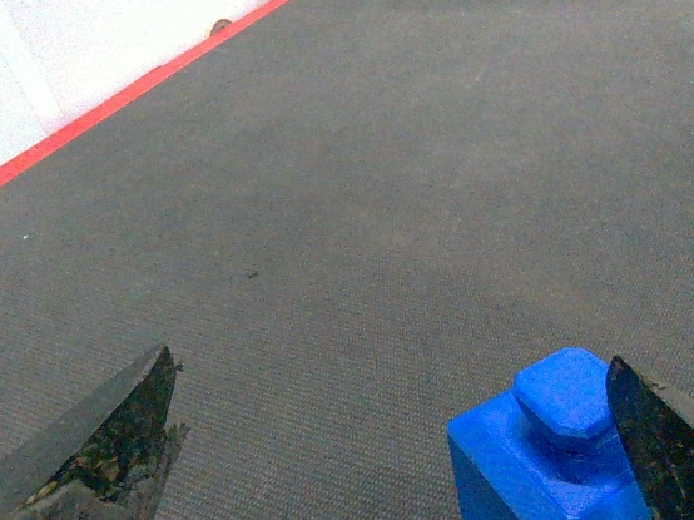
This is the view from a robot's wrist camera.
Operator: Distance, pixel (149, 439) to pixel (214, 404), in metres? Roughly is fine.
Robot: 0.15 metres
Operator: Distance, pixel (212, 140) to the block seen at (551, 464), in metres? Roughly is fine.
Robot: 0.40 metres
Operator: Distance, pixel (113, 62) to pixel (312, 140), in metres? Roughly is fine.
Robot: 0.32 metres
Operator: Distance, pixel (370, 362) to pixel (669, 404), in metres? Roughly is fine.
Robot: 0.16 metres
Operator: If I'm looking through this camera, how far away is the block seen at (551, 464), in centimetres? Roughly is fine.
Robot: 11 centimetres
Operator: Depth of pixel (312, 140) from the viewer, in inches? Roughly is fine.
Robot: 16 inches
